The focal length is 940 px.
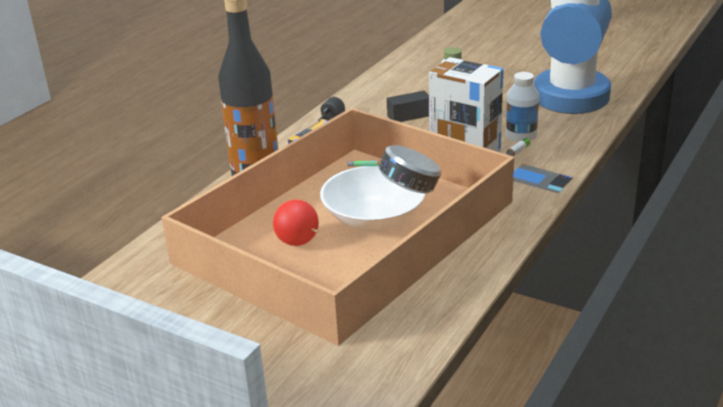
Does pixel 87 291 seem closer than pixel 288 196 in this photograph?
Yes

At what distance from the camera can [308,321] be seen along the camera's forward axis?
1.132 metres

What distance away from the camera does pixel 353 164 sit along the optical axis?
1395 millimetres

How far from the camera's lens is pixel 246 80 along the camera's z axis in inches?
52.25

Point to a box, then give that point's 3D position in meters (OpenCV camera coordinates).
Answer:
(467, 102), at (0.158, -0.149, 1.395)

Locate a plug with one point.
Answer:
(332,108)

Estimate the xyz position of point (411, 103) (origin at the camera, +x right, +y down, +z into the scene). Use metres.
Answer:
(0.086, -0.171, 1.608)

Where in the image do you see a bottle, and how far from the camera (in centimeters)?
(522, 108), 150.5 centimeters

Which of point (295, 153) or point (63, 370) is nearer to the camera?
point (63, 370)

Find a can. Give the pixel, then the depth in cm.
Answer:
[409, 169], 127.0 cm

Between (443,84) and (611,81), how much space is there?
1.529ft

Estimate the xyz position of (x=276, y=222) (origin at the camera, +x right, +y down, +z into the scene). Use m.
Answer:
(-0.115, 0.026, 1.270)

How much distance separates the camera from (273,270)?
1132mm

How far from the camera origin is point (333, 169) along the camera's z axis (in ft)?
4.859

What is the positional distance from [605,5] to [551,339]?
45.72 inches

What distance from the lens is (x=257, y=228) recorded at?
4.399 ft

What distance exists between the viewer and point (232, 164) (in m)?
1.410

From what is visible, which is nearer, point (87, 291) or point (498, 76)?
point (87, 291)

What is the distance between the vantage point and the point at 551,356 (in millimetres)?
2453

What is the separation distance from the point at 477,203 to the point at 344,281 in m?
0.219

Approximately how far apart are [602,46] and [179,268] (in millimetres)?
1021
